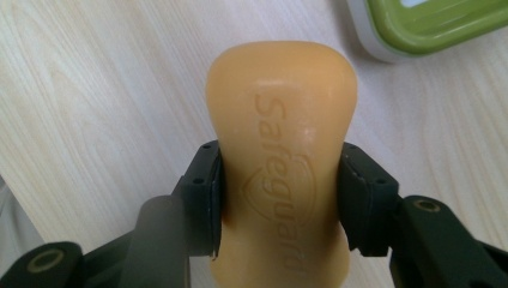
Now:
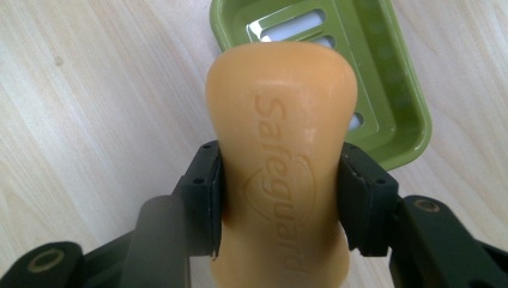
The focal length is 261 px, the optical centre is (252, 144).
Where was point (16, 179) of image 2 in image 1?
[61, 54]
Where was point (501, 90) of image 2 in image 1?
out of view
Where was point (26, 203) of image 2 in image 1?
[73, 83]
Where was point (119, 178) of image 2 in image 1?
[177, 53]
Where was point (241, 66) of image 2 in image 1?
moved
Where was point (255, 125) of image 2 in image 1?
moved
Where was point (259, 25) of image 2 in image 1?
out of view
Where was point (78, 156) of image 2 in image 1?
[130, 26]
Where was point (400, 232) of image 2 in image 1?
on the gripper
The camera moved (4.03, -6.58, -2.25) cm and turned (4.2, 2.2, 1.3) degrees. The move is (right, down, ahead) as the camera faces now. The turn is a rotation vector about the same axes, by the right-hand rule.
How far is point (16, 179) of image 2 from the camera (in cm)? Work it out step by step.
Same point in image 1: (61, 54)
Lens distortion: small
Corrected for the turn = (61, 54) rotated by (-4.2, -2.2, -1.3) degrees = (48, 77)
Parallax in y = 77 - 179 = -102 px
Pixels from centre = 77 - 144 = -67 px
Depth = (focal length * move down - pixels from centre * move ahead) / parallax = (261 * (-6.58) - (-67) * (-2.25)) / (-102) = (-1717.38 - 150.75) / (-102) = -1868.13 / (-102) = 18.3 cm
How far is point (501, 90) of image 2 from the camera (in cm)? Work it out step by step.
Same point in image 1: out of view, so can't triangulate
Depth by eye ~ 17.4 cm
